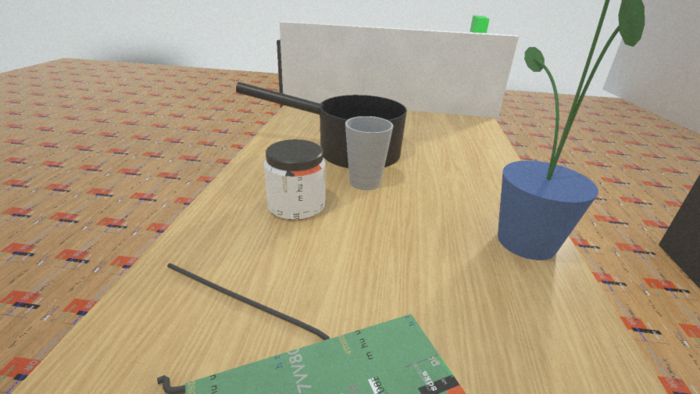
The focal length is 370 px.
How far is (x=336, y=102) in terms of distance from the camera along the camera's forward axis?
0.78 metres

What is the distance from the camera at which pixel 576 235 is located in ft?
6.62

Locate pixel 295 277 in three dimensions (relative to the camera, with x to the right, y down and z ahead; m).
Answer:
(-0.065, 0.097, 0.449)

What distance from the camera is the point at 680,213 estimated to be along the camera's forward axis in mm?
1845

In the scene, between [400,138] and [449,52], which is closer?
[400,138]

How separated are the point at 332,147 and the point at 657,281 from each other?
72.63 inches

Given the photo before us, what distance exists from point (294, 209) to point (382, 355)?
267mm

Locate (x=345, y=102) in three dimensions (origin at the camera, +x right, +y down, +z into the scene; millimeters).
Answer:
(-9, -202, 796)

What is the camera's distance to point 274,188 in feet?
1.73

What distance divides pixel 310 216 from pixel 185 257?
0.18m

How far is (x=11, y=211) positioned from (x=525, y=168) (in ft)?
8.33

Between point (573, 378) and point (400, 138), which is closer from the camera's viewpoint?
point (573, 378)

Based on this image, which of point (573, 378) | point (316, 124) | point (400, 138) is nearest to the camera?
point (573, 378)

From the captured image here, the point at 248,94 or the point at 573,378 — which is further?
the point at 248,94

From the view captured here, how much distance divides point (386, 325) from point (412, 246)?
177 millimetres

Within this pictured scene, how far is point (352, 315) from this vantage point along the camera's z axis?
1.324ft

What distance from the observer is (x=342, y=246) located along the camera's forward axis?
0.51 metres

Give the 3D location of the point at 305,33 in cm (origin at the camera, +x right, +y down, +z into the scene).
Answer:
(-11.6, -42.1, 96.2)

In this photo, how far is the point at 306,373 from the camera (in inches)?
12.02

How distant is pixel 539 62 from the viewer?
1.662 feet

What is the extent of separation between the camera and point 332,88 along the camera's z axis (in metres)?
1.02

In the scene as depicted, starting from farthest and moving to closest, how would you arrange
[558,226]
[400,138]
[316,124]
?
[316,124], [400,138], [558,226]

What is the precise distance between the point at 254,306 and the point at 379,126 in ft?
1.21
